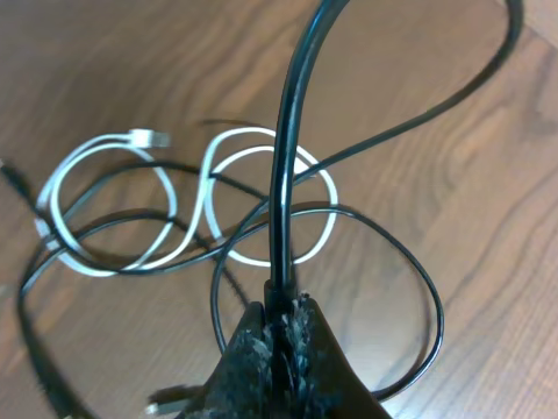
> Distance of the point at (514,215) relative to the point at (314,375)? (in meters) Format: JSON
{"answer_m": 0.32}
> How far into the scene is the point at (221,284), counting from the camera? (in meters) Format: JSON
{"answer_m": 0.28}
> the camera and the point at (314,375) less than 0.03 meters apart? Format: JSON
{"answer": false}
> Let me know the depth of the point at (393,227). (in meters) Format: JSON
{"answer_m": 0.31}
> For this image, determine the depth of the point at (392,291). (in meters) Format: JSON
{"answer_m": 0.30}
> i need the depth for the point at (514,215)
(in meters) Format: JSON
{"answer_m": 0.32}
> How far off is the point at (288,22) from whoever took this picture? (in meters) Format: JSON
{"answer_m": 0.35}
